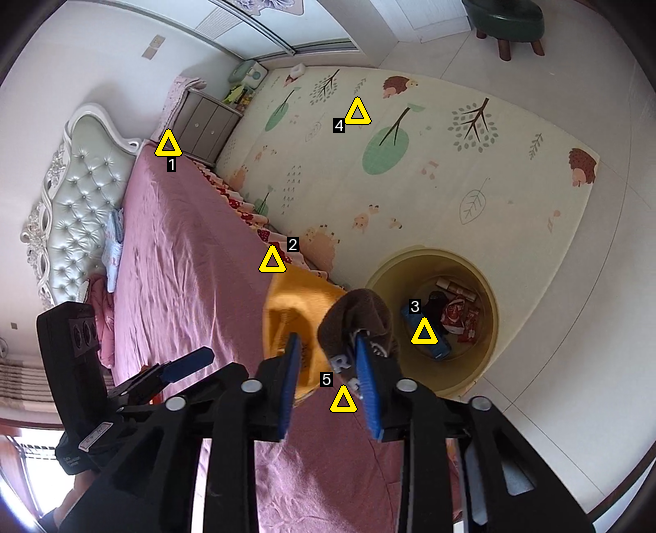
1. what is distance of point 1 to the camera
47.3 inches
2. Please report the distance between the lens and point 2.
24.8 inches
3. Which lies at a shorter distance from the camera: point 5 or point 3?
point 5
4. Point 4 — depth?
34.5 inches
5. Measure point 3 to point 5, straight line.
14.7 inches
